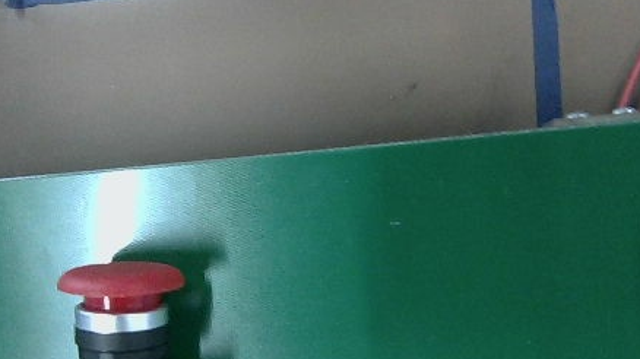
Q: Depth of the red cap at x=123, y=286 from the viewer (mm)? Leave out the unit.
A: 214
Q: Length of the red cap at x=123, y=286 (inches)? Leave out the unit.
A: 1.5
